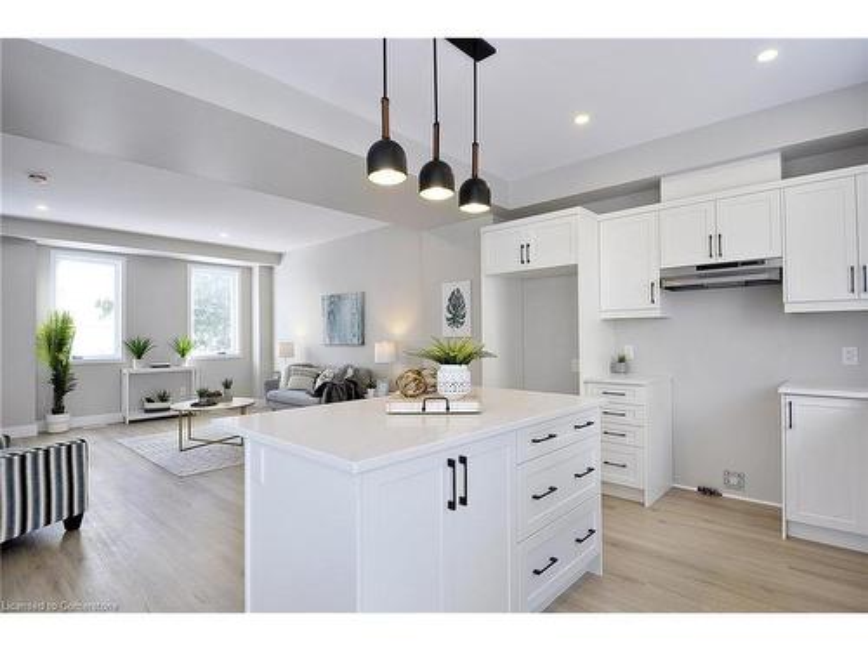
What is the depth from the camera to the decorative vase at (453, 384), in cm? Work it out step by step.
Edge pixels: (436, 381), (471, 381)
Physical size parallel to the image plane ≈ 16.3 cm
Size in pixels = 471 - 436 = 35 px
Focal length ≈ 450 px
Depth = focal length · physical size / size in pixels = 450 · 16.3 / 35 = 209.6 cm
